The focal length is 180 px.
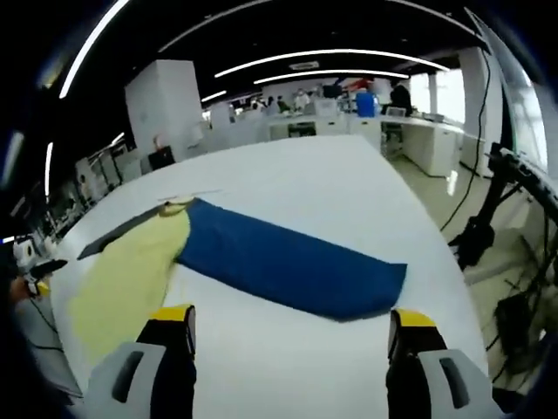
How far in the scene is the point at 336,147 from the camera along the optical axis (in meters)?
0.654

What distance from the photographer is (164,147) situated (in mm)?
2182

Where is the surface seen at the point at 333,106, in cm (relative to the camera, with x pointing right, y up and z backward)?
(54.1, 140.3, -186.3)

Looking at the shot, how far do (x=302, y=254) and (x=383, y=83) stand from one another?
20.415 feet

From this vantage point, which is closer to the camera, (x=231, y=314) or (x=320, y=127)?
(x=231, y=314)

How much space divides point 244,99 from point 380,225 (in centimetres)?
566.5

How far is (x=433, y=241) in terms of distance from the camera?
0.687 feet

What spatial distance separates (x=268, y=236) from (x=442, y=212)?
1944mm

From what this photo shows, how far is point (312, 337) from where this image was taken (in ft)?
0.485

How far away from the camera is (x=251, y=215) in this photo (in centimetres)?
33.9

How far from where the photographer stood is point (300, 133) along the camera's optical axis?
3.545 m

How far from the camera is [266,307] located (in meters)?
0.181

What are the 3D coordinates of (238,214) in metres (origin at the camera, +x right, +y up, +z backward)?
(-0.094, 0.018, -0.342)

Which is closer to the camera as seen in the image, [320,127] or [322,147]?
[322,147]

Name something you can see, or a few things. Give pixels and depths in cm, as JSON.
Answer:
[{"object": "blue sleeve", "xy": [288, 266], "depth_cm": 21.9}]

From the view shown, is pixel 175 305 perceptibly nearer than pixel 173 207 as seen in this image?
Yes

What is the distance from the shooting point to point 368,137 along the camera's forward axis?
192.4 centimetres

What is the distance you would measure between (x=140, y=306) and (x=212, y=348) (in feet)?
0.461
